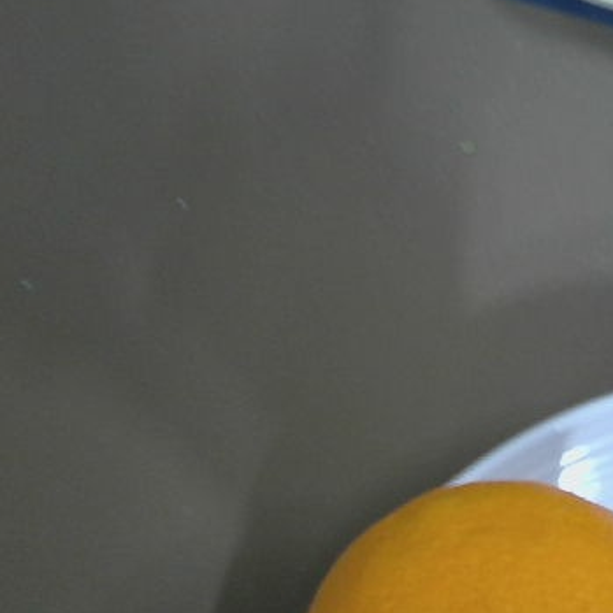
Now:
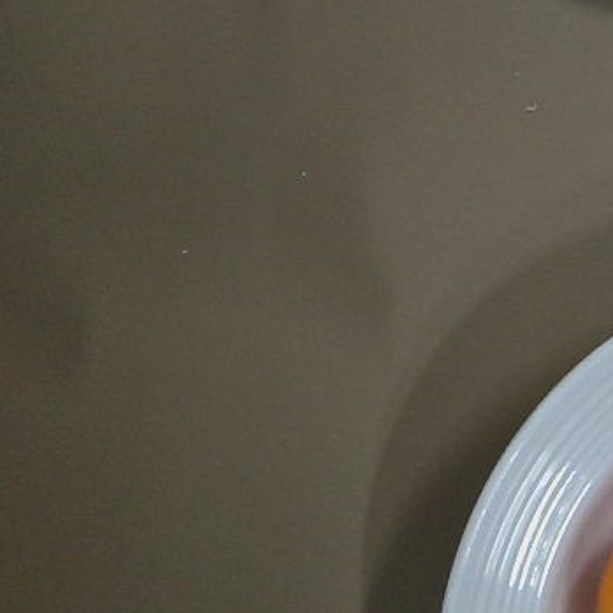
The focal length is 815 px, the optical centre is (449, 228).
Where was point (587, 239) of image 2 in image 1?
[522, 308]
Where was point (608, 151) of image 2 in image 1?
[557, 208]
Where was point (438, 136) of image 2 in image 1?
[356, 174]
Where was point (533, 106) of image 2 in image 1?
[472, 148]
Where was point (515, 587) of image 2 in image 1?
out of view
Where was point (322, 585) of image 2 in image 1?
out of view
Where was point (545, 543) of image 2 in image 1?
out of view
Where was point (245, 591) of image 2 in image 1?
out of view
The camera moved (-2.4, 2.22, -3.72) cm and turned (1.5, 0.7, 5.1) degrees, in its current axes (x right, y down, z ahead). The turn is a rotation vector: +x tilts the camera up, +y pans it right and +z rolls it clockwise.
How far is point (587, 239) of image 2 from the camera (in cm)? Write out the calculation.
Match in image 1: (522, 308)
Lens distortion: small
Corrected for the turn = (522, 308) rotated by (-1.5, -0.7, -5.1) degrees = (520, 323)
Disparity in y = 323 - 239 = 84 px
Pixels from centre = 323 - 228 = 95 px
Depth = (focal length * move down - pixels from centre * move ahead) / disparity = (815 * 2.22 - 95 * (-3.72)) / 84 = (1809.3 - (-353.4)) / 84 = 2162.7 / 84 = 25.7 cm
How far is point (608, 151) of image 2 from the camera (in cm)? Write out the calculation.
Match in image 1: (557, 208)
Lens distortion: small
Corrected for the turn = (557, 208) rotated by (-1.5, -0.7, -5.1) degrees = (546, 220)
Disparity in y = 220 - 151 = 69 px
Pixels from centre = 220 - 228 = -8 px
Depth = (focal length * move down - pixels from centre * move ahead) / disparity = (815 * 2.22 - (-8) * (-3.72)) / 69 = (1809.3 - 29.76) / 69 = 1779.54 / 69 = 25.8 cm
